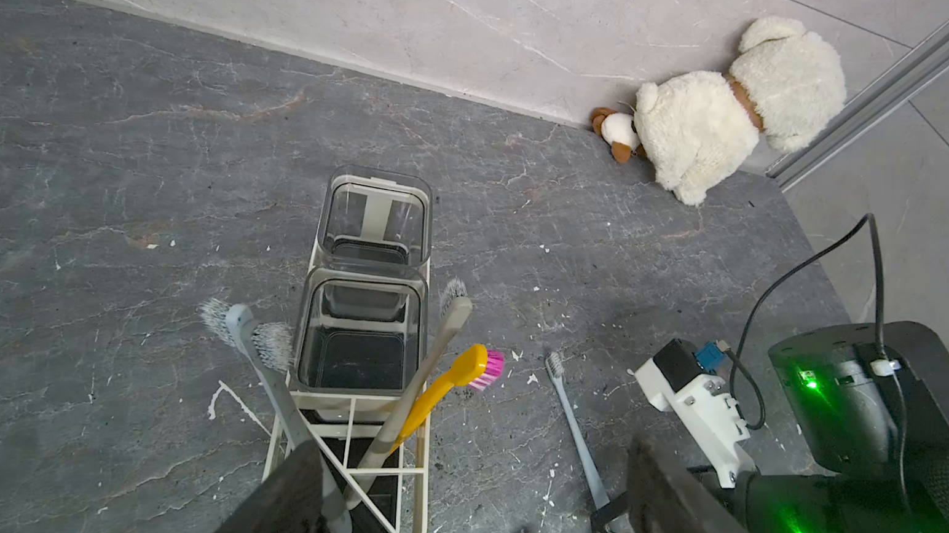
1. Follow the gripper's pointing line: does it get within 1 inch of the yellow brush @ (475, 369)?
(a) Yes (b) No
b
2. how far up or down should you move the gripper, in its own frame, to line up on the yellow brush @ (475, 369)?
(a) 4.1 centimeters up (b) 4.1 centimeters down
b
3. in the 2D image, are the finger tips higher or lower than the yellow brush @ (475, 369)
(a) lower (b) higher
a
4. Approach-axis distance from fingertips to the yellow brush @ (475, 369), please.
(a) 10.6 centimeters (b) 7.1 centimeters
b
